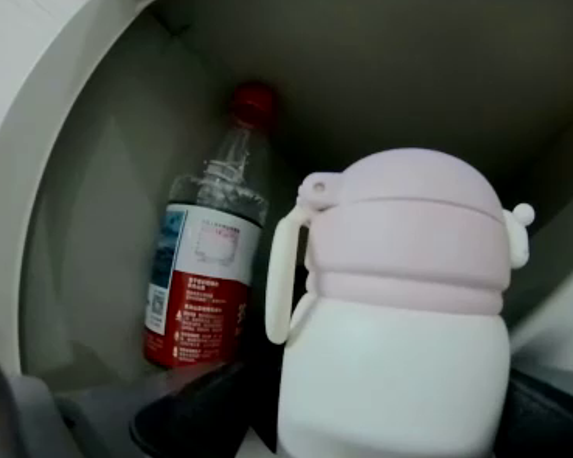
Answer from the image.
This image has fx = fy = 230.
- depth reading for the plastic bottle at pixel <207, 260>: 13.1 cm.
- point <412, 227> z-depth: 4.9 cm.
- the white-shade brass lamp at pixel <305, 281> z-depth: Not found.
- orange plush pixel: Orange plush not visible.
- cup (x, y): <399, 367>
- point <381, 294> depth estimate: 5.0 cm.
